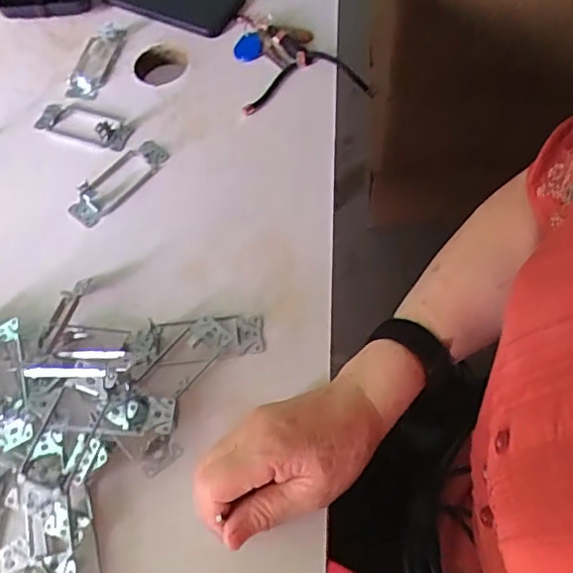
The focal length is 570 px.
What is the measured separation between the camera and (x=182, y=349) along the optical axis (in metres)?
0.459

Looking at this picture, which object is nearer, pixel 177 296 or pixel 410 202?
pixel 177 296

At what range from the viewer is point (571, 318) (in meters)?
0.282

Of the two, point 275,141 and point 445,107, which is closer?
point 275,141

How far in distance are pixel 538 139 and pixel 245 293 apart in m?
0.831

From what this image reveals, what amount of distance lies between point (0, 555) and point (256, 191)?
34.9 centimetres

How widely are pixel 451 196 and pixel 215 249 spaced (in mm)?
710

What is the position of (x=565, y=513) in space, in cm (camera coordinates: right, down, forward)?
(11.8, 9.6, 24.1)

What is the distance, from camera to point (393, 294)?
4.221 feet

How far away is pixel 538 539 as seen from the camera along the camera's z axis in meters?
0.248

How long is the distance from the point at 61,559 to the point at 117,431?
0.305 feet

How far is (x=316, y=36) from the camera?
0.576 meters

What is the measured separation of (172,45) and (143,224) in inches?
8.46

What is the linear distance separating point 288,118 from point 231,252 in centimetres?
14.8

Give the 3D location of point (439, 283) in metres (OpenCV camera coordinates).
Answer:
(0.112, -0.003, 0.417)

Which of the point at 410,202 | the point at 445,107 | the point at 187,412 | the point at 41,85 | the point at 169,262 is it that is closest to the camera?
the point at 187,412

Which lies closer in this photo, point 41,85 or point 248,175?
point 248,175

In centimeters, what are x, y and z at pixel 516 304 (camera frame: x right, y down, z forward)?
(13.0, 1.0, 32.0)

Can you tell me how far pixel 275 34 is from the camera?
56.8 centimetres

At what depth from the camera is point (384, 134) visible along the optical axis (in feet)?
3.070

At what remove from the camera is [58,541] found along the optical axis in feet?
1.321

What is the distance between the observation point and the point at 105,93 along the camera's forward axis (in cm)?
57.9

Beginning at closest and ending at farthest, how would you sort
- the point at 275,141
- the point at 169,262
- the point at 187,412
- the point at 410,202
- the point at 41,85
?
1. the point at 187,412
2. the point at 169,262
3. the point at 275,141
4. the point at 41,85
5. the point at 410,202
